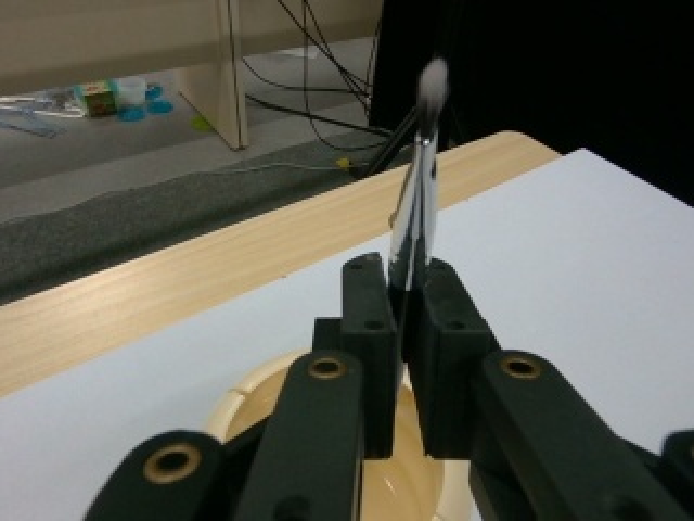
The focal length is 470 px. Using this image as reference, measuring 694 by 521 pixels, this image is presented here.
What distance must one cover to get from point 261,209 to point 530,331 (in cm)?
120.5

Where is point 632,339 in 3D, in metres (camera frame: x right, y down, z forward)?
(0.210, 0.058, 0.341)

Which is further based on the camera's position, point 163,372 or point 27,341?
point 27,341

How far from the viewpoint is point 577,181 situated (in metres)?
0.48

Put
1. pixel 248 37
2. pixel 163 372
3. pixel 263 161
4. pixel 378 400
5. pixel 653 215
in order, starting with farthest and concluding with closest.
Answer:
pixel 263 161 > pixel 248 37 > pixel 653 215 > pixel 163 372 > pixel 378 400

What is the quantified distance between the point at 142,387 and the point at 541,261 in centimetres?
31.7

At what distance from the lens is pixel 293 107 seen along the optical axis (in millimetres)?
1933

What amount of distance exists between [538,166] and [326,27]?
4.064 feet

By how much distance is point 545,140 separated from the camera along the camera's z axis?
112.4 centimetres

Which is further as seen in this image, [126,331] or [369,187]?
[369,187]

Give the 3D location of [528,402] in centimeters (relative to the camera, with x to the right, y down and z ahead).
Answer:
(2.5, 1.9, 6.3)

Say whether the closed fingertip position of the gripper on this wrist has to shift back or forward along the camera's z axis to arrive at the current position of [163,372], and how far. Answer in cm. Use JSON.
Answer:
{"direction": "forward", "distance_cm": 18.0}

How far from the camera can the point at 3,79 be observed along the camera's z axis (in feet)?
3.85

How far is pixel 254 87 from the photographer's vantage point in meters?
2.02

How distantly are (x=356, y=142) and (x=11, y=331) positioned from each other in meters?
1.55

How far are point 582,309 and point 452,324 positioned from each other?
0.32 metres

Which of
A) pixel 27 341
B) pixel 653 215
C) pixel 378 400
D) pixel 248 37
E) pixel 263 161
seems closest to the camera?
pixel 378 400

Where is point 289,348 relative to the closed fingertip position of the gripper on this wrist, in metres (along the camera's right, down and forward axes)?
(-0.050, 0.051, 0.199)

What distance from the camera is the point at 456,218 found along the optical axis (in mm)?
429

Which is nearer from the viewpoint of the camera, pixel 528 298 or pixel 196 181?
pixel 528 298

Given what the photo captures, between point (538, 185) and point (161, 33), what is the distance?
1233mm

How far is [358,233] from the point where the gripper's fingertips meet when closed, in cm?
32.3

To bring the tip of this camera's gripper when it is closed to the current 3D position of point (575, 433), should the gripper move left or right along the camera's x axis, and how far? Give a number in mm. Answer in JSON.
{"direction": "right", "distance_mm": 17}

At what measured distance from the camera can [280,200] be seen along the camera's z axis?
4.908ft

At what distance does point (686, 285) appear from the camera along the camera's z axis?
383 millimetres

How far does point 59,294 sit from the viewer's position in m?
0.36

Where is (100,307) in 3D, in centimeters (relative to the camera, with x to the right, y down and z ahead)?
(-18.3, 3.5, 35.2)
